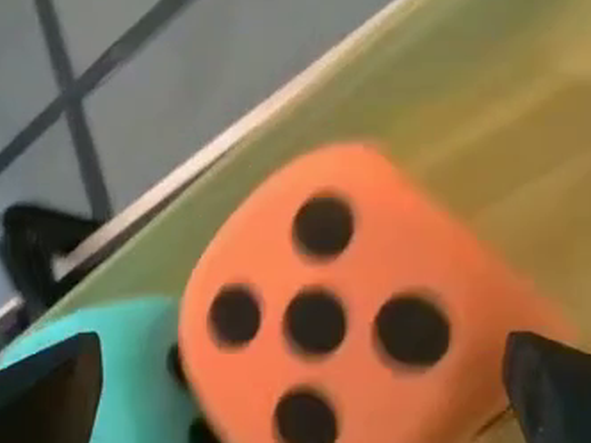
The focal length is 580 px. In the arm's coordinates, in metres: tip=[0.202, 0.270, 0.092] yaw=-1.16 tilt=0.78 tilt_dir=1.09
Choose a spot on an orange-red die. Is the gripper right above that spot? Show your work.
Orange-red die: at (337, 354)
Spot straight below the gripper: (349, 357)
Offset right in the image ≈ -0.003 m
Offset up in the image ≈ 0.001 m
Image right, in the arm's axes = (cos(yaw), sin(yaw)) = (cos(-1.16), sin(-1.16)) = (0.399, -0.917)
Image up, in the arm's axes = (-sin(yaw), cos(yaw)) = (0.917, 0.399)
Move = offset right × image right + offset up × image up = -0.003 × (0.399, -0.917) + 0.001 × (0.917, 0.399) = (0.000, 0.003) m
Target = tip + move = (0.202, 0.270) + (0.000, 0.003) = (0.202, 0.273) m
Distance to move = √(0.000² + 0.003²) = 0.003 m
Lined up (within 0.02 m)? 0.003 < 0.02, so yes
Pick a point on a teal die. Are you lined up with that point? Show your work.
Teal die: at (136, 404)
Spot straight below the gripper: (349, 357)
Offset right in the image ≈ -0.067 m
Offset up in the image ≈ -0.011 m
Image right, in the arm's axes = (cos(yaw), sin(yaw)) = (cos(-1.16), sin(-1.16)) = (0.399, -0.917)
Image up, in the arm's axes = (-sin(yaw), cos(yaw)) = (0.917, 0.399)
Move = offset right × image right + offset up × image up = -0.067 × (0.399, -0.917) + (-0.011) × (0.917, 0.399) = (-0.037, 0.057) m
Target = tip + move = (0.202, 0.270) + (-0.037, 0.057) = (0.165, 0.327) m
Distance to move = √((-0.037)² + 0.057²) = 0.068 m
Lined up (within 0.02 m)? 0.068 ≥ 0.02, so no
